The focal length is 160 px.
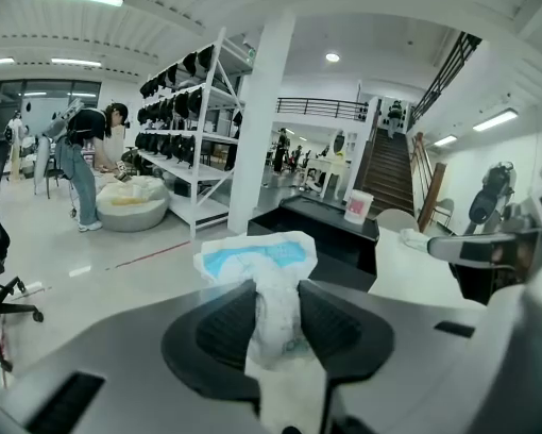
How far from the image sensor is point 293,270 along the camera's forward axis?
11.2cm

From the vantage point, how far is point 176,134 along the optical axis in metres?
1.358

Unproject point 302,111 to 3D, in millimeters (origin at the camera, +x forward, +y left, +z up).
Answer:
(6060, -1358, 4615)

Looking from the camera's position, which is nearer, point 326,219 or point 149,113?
point 326,219

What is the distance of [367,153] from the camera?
2.598 meters

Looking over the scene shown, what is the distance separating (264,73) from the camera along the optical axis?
1.242 m

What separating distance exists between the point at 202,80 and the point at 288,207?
2.007 meters

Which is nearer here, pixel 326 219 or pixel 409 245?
pixel 326 219

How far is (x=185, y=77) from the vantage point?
1.323 meters

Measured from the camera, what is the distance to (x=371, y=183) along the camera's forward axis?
349.3 centimetres

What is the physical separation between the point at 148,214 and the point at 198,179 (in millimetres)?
683

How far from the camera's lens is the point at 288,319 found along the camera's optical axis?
0.097 metres

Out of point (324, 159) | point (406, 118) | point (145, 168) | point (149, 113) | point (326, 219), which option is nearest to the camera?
point (326, 219)

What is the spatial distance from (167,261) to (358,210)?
4.739 feet

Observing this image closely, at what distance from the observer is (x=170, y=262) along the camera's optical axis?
1.224m

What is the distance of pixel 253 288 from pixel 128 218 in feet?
6.232

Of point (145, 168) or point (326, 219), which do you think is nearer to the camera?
point (326, 219)

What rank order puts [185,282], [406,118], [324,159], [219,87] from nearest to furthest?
[185,282]
[219,87]
[324,159]
[406,118]

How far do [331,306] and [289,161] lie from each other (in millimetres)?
5967

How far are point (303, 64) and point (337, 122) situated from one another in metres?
2.703

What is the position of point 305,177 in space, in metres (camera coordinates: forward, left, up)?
(3.753, -0.839, 0.965)

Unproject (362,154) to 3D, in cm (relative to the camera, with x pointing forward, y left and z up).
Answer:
(261.1, -172.8, 114.8)

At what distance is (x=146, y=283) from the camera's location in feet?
3.178
